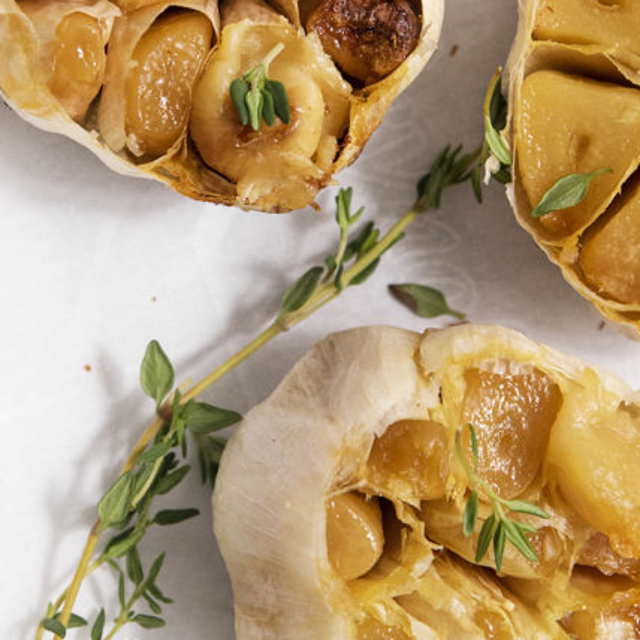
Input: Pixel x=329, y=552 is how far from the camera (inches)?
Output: 10.2 in, roughly.
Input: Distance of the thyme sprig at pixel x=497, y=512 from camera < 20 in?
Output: yes
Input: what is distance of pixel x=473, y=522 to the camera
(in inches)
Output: That's 9.9 in.
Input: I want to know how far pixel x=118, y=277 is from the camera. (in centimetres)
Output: Depth: 27.7 cm.
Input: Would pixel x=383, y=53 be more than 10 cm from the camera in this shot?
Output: yes
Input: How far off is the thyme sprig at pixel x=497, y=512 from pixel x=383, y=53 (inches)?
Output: Looks like 2.0 in.
